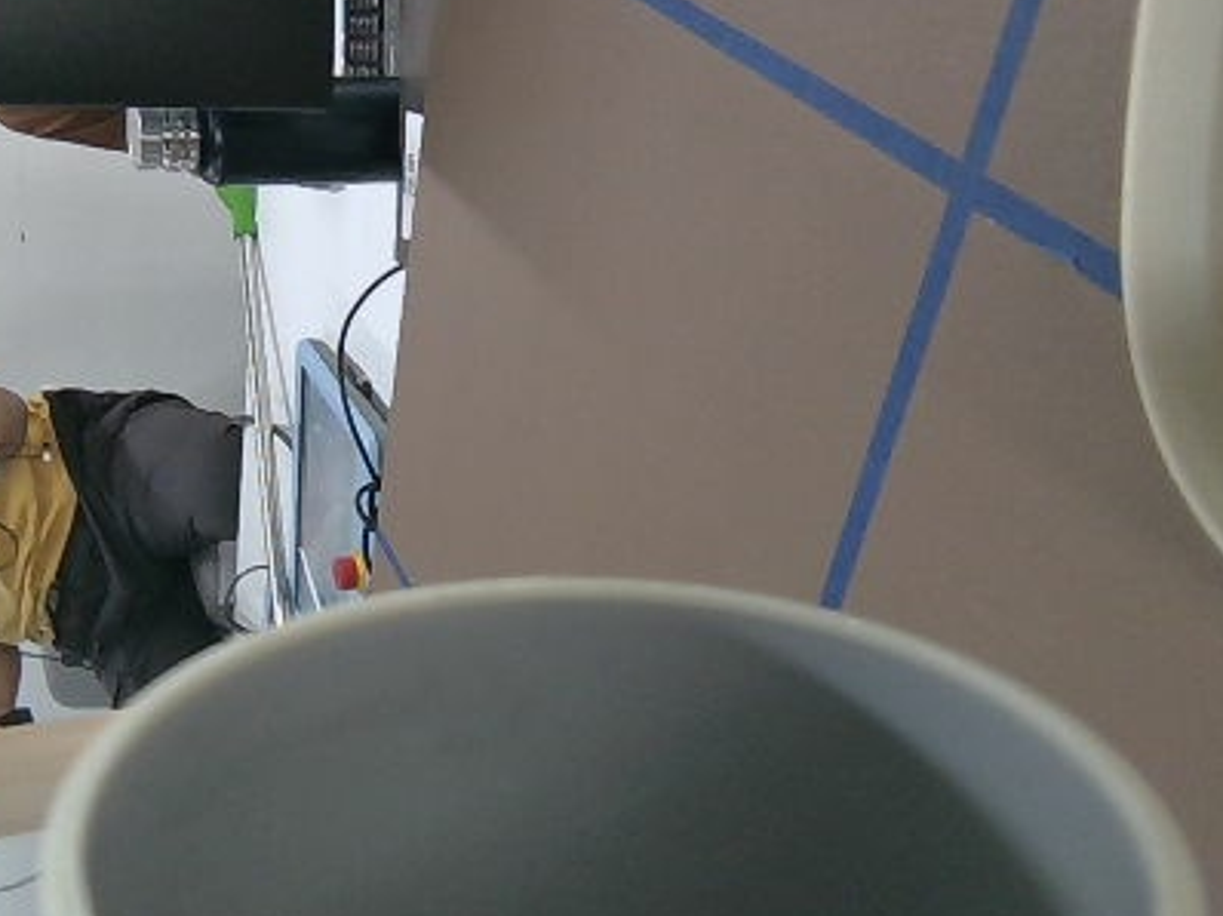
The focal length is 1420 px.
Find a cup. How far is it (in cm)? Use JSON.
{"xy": [499, 880], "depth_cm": 14.7}
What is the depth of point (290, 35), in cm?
79.6
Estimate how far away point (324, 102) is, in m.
0.817
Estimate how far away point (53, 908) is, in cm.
10.5
